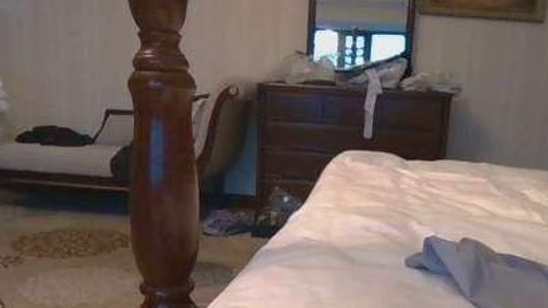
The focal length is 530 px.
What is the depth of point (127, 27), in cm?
366.2
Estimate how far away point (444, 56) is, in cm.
353.5
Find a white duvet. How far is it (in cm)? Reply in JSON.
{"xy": [327, 307], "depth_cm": 46.7}
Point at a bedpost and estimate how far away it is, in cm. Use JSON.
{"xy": [162, 190], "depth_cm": 72.8}
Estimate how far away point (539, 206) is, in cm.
106.3
